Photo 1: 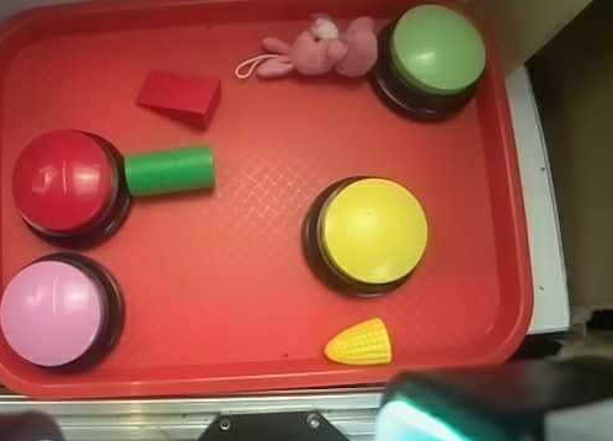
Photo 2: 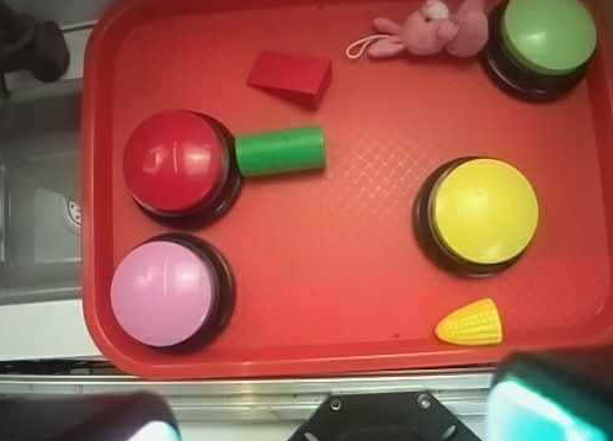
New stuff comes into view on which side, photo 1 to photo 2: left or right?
left
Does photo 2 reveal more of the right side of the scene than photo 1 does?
no
